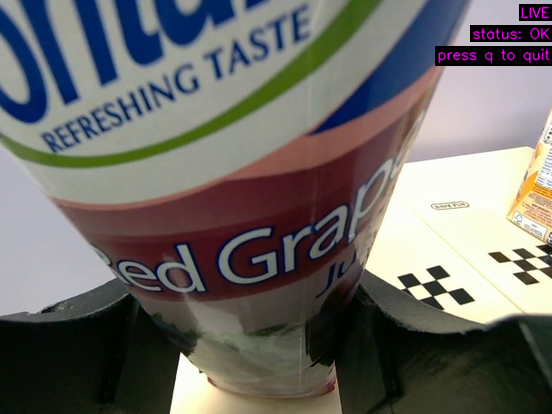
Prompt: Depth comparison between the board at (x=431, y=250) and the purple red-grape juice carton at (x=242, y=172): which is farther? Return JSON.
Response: {"estimate": "board"}

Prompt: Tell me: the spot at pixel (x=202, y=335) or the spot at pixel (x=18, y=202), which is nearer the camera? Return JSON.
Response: {"estimate": "spot at pixel (x=202, y=335)"}

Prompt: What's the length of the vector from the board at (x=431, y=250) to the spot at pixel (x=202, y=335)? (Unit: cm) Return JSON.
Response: {"estimate_cm": 23.4}

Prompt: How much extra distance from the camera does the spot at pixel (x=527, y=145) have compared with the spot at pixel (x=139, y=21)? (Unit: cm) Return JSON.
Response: {"estimate_cm": 41.7}

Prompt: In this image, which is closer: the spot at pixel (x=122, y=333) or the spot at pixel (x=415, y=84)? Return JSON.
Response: {"estimate": "spot at pixel (x=415, y=84)"}

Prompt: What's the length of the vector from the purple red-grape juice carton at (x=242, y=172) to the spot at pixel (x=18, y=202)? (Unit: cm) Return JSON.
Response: {"estimate_cm": 38.9}

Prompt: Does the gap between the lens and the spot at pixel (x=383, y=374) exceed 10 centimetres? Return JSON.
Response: {"estimate": false}

